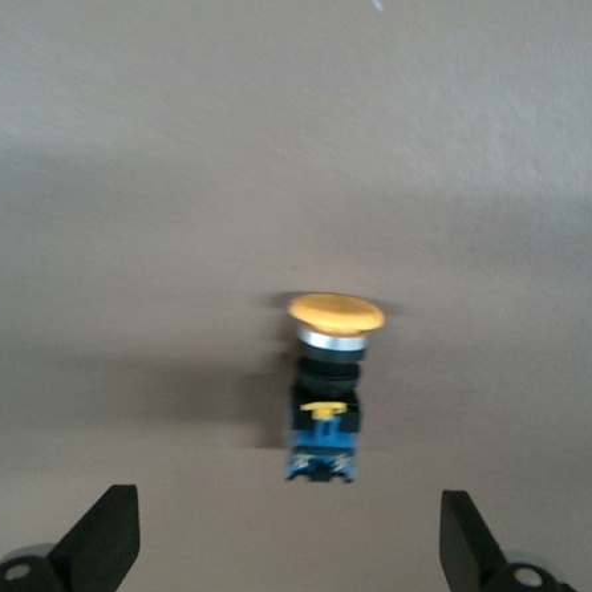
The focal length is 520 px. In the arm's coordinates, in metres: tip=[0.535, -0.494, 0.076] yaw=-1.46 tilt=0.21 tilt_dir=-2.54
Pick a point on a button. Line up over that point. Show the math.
Button: at (325, 389)
Where the gripper would land: (282, 406)
Error right in the image ≈ 0.017 m
Error up in the image ≈ 0.021 m
Image right, in the arm's axes = (cos(yaw), sin(yaw)) = (cos(-1.46), sin(-1.46)) = (0.111, -0.994)
Image up, in the arm's axes = (-sin(yaw), cos(yaw)) = (0.994, 0.111)
Move = error right * image right + error up * image up = 0.017 * (0.111, -0.994) + 0.021 * (0.994, 0.111) = (0.023, -0.015) m
Goal = tip + move = (0.535, -0.494) + (0.023, -0.015) = (0.558, -0.509) m
Length of the move = sqrt(0.023^2 + (-0.015)^2) = 0.027 m
Lined up before the move (within 0.02 m)? 0.027 >= 0.02, so no
